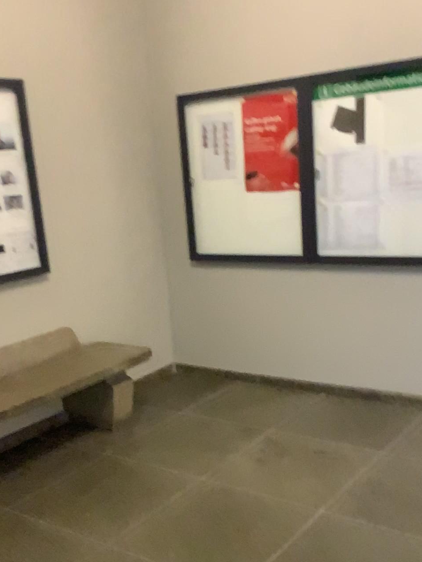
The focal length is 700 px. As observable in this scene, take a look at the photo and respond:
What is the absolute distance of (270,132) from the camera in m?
4.53

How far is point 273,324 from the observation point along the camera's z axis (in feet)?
15.7

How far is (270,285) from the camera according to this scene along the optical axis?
473 cm

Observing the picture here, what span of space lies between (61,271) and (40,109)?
3.26 ft

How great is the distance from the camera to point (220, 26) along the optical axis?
459 centimetres

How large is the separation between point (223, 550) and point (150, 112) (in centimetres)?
317

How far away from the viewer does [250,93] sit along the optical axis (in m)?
4.56

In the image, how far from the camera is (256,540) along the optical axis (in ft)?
9.54

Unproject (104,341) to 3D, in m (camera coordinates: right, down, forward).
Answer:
(-0.73, 0.41, 4.77)

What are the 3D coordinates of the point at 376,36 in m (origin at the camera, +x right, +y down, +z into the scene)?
(0.92, -1.36, 4.02)

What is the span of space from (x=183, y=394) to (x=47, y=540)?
6.20ft

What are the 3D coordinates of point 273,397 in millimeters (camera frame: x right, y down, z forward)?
(410, 769, 4589)

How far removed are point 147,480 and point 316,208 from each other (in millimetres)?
1964

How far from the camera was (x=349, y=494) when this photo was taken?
324 cm

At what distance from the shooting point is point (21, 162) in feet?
13.7

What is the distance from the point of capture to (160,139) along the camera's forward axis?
5028mm
